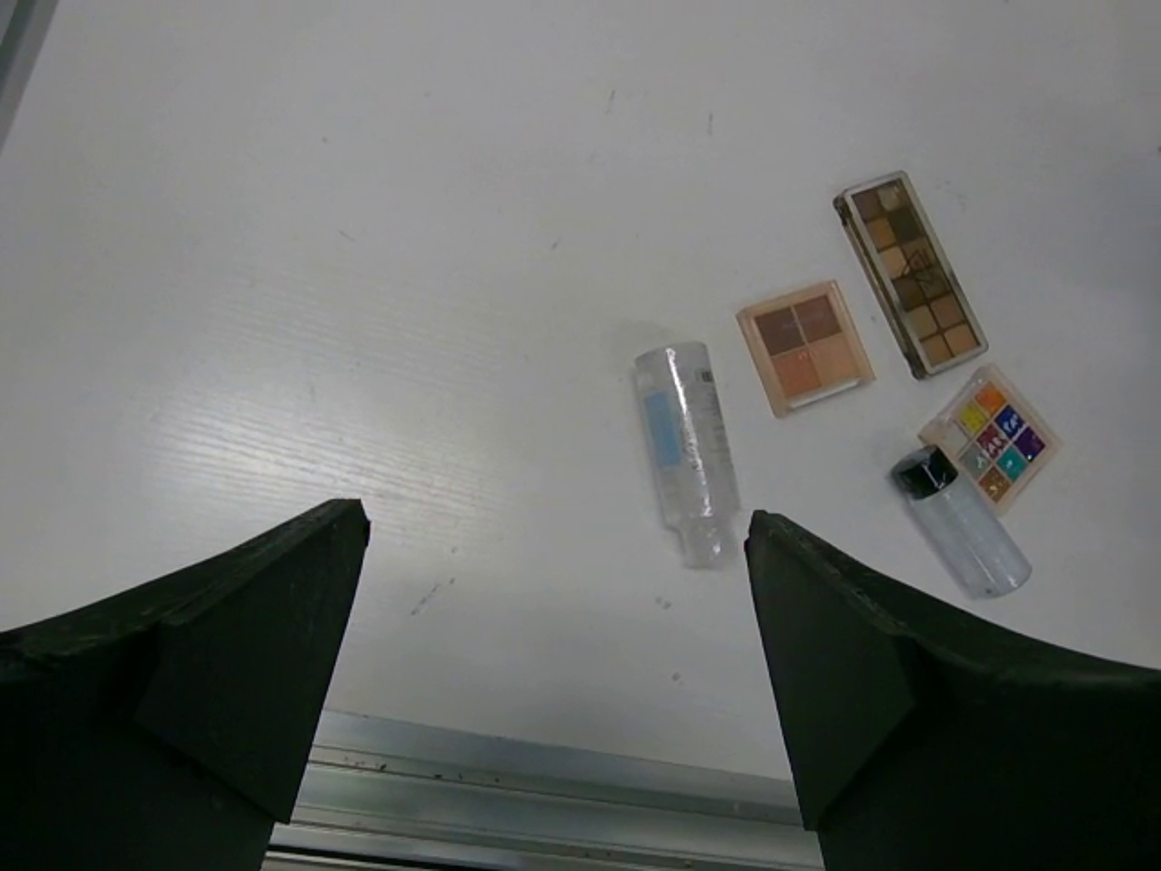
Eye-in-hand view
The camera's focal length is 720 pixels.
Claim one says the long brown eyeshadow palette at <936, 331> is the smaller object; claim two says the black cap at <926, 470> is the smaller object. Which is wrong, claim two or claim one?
claim one

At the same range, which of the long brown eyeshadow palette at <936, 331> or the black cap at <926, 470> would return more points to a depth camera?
the long brown eyeshadow palette

